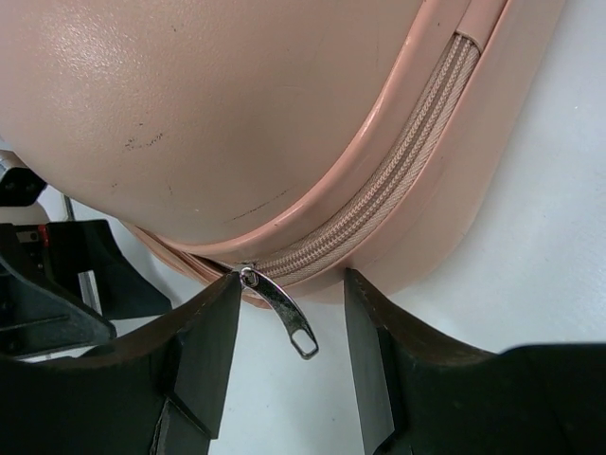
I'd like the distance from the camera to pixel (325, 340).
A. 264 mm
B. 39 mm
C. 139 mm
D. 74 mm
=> A.
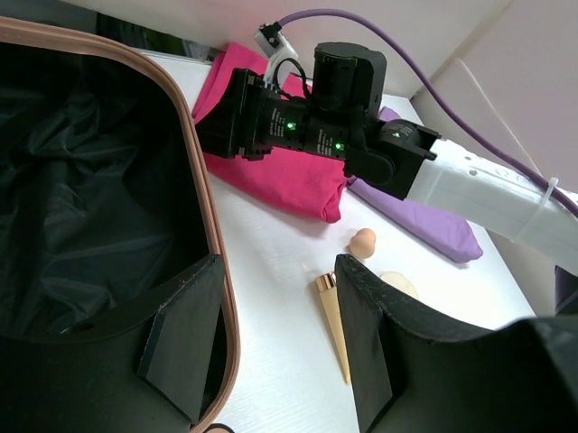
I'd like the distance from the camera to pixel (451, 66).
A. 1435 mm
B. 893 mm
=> B.
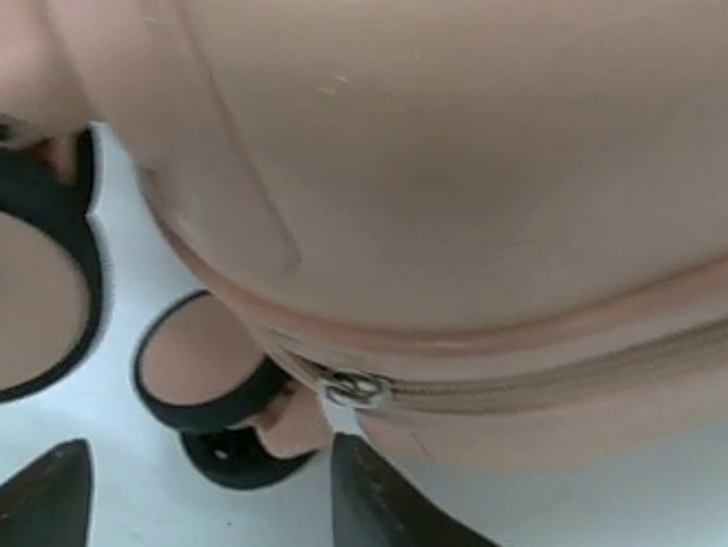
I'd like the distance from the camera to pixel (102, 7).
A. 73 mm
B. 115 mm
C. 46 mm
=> B.
